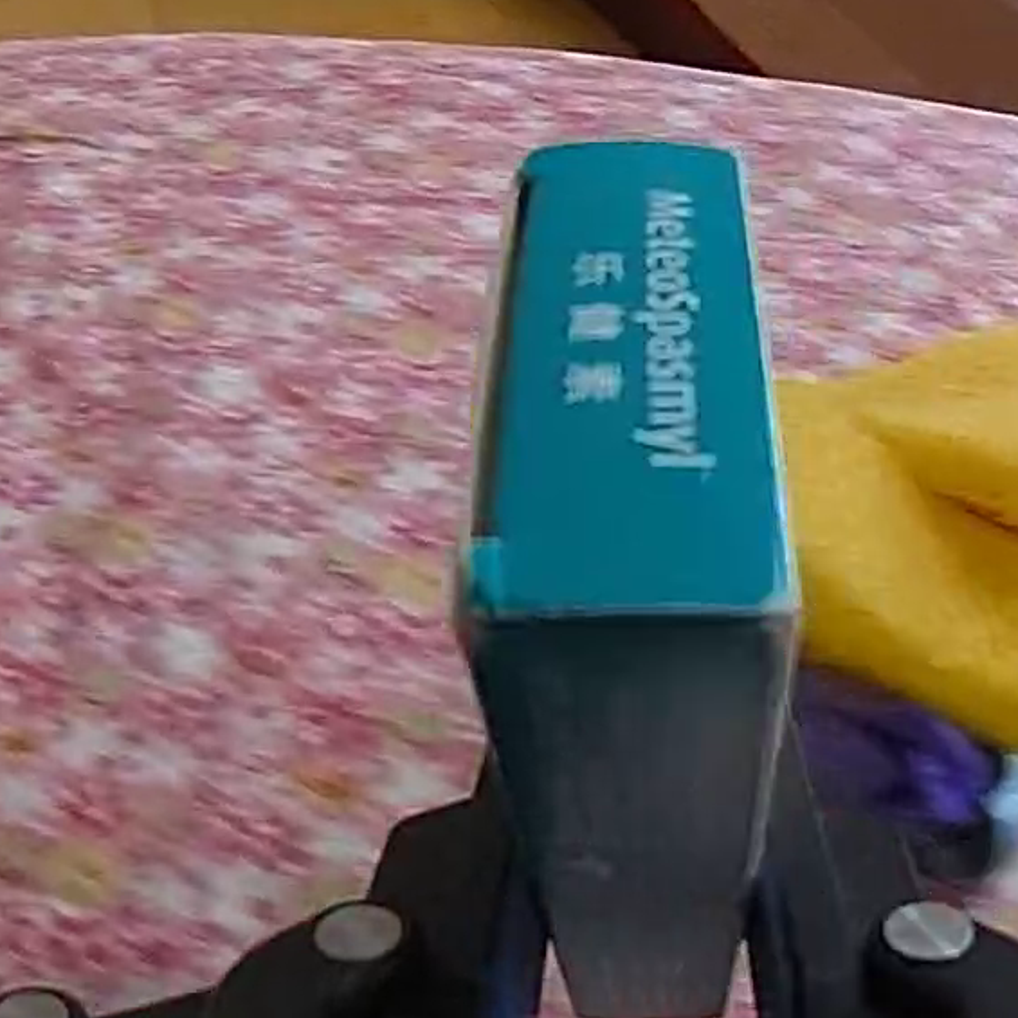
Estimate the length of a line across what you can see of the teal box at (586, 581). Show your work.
Physical size ≈ 1.8 cm
Edges: (462, 581), (795, 581)
Apparent size = 795 − 462 = 333 px
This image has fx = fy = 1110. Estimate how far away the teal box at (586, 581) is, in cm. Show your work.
Distance = focal length × physical size ÷ apparent size = 1110 × 1.8 ÷ 333 = 6.0 cm
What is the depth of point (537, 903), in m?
0.084
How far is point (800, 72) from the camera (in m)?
1.176
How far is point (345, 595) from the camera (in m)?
0.205
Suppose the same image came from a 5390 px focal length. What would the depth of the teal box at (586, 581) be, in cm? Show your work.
Distance = focal length × physical size ÷ apparent size = 5390 × 1.8 ÷ 333 = 29.1 cm
